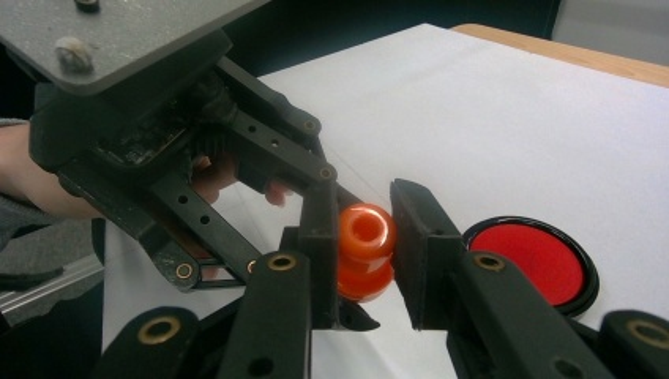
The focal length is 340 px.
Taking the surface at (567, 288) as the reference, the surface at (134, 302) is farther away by 4 cm.
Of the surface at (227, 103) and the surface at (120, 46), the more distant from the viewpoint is the surface at (227, 103).
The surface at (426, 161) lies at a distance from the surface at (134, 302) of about 23 cm.
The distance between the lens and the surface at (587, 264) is 18 cm.
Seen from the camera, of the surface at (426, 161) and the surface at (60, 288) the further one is the surface at (60, 288).
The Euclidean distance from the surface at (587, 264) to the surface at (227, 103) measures 19 cm.
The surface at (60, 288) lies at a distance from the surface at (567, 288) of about 146 cm.
